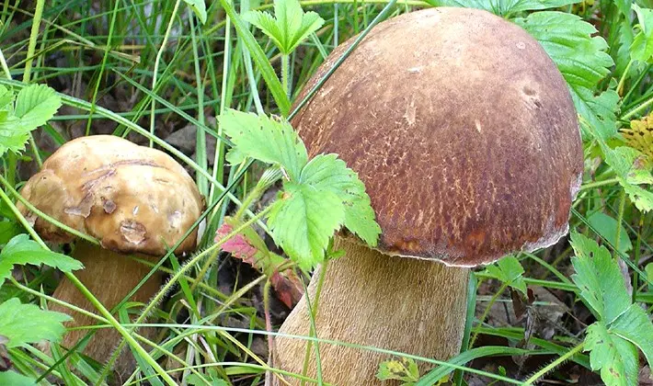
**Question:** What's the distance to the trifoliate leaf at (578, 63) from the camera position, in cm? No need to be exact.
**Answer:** approximately 43 centimeters

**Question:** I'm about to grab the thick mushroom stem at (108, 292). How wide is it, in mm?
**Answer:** approximately 39 millimeters

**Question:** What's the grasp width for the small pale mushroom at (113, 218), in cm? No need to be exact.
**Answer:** approximately 7 centimeters

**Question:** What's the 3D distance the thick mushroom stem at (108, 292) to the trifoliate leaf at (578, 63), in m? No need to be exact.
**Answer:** approximately 0.21 meters

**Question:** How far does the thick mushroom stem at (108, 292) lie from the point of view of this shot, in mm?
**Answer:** approximately 461 millimeters

